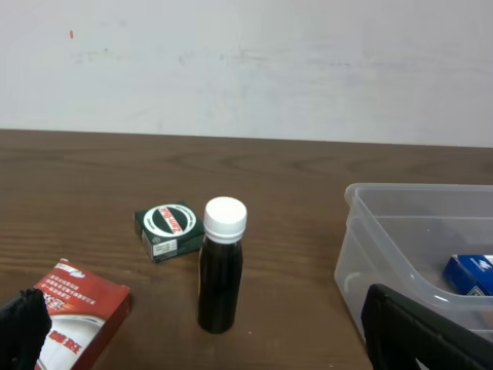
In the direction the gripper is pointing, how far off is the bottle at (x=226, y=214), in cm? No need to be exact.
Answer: 13 cm
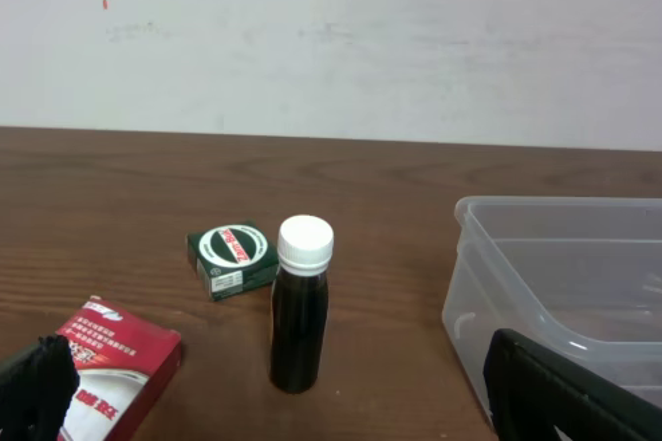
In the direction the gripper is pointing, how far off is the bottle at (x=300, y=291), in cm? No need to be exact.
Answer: 12 cm
